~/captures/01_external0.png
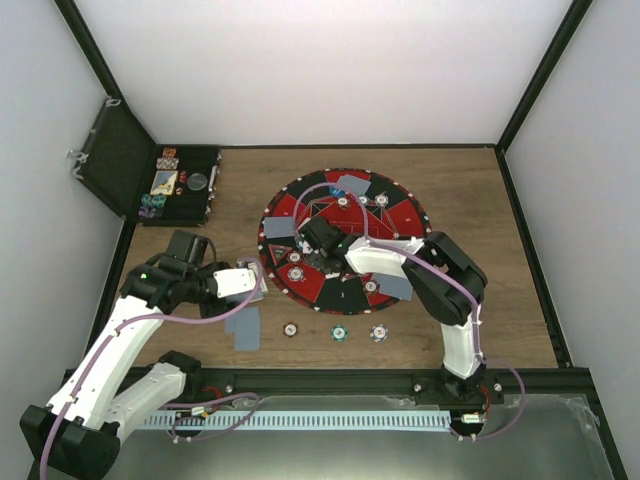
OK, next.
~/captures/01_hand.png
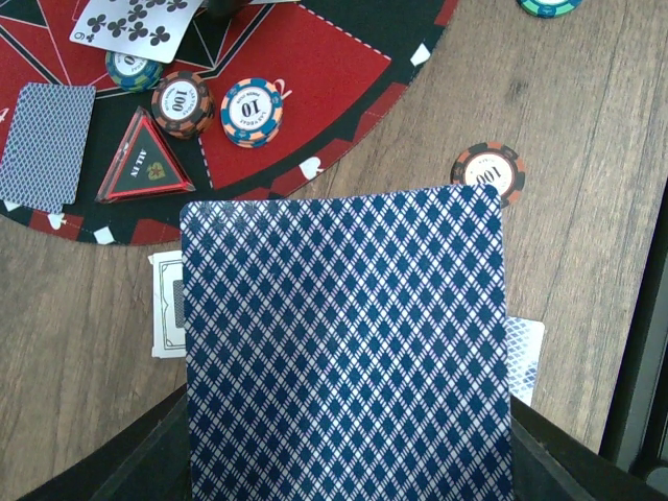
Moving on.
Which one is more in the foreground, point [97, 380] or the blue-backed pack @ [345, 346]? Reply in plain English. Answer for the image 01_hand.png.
Of point [97, 380] and the blue-backed pack @ [345, 346], the one in front from the camera's view is the blue-backed pack @ [345, 346].
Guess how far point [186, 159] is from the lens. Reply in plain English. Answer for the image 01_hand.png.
From the look of it, point [186, 159] is 0.271 m from the camera.
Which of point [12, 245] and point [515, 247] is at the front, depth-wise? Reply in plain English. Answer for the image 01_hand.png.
Of point [12, 245] and point [515, 247], the shallower in depth is point [515, 247].
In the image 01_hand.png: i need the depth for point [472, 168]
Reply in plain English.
Measured from the camera, point [472, 168] is 0.236 m away.
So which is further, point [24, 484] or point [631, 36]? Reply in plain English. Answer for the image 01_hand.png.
In terms of distance to the camera, between point [24, 484] and point [631, 36] the larger belongs to point [24, 484].
